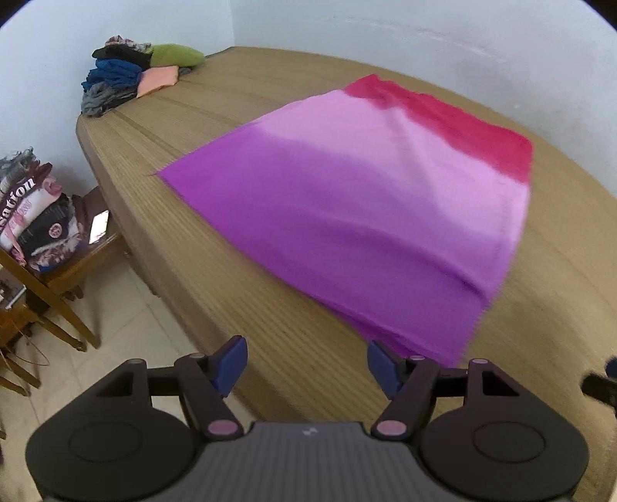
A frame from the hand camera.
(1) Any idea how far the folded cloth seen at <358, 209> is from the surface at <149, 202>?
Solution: 11.5 inches
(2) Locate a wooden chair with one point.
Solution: <58, 270>
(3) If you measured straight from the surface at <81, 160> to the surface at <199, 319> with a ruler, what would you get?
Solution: 47.5 inches
